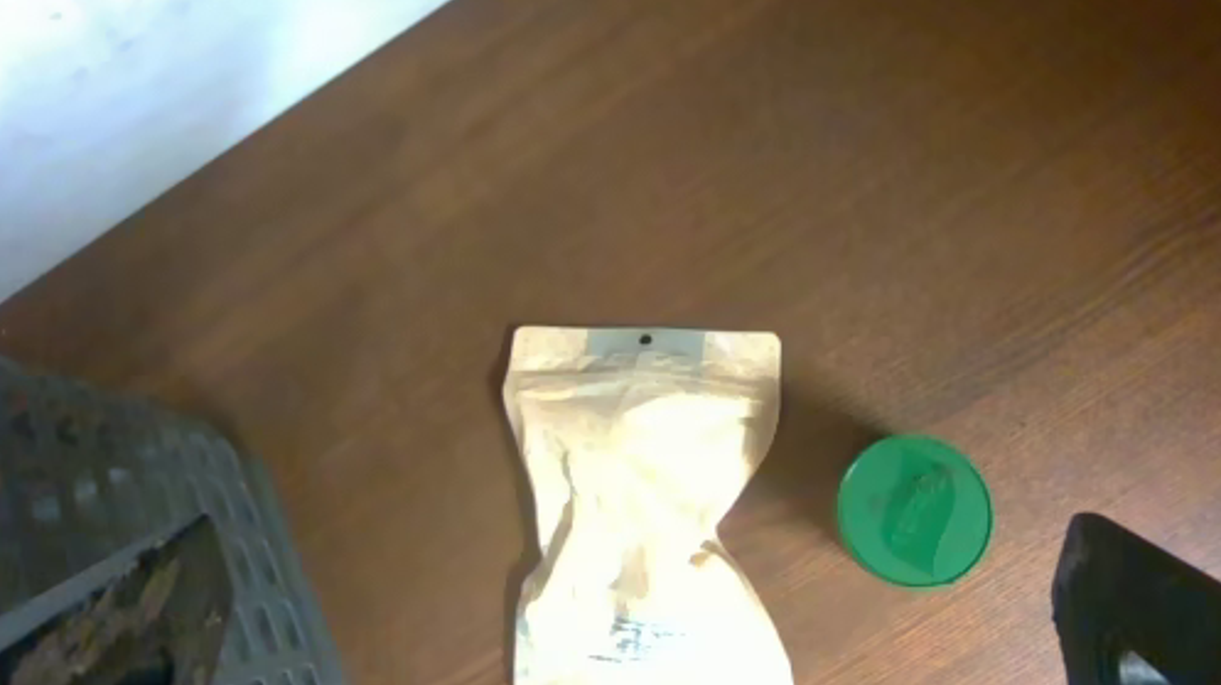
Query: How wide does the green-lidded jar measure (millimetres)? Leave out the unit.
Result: 64
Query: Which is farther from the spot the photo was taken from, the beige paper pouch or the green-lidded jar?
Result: beige paper pouch
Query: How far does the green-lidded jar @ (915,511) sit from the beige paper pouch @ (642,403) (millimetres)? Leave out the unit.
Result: 150
